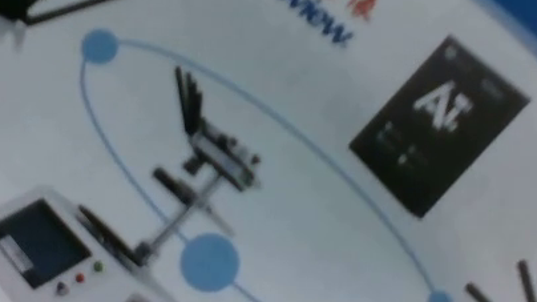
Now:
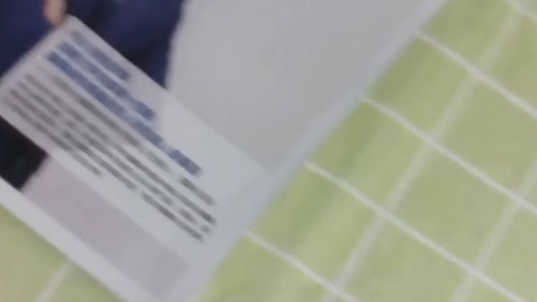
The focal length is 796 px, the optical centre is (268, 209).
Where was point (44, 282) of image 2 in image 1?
out of view
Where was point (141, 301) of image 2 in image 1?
out of view
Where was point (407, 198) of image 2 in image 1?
out of view
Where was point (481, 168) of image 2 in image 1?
out of view
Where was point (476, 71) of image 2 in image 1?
out of view
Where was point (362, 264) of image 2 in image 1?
out of view
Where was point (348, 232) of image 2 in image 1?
out of view
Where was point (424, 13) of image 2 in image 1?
out of view
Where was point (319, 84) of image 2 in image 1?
out of view
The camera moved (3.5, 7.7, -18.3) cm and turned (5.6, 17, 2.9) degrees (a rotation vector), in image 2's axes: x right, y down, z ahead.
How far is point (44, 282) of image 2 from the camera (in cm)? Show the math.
Match in image 1: out of view, so can't triangulate
Estimated depth ≈ 30.9 cm
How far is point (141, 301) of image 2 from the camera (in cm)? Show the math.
Match in image 1: out of view, so can't triangulate
Estimated depth ≈ 31.2 cm
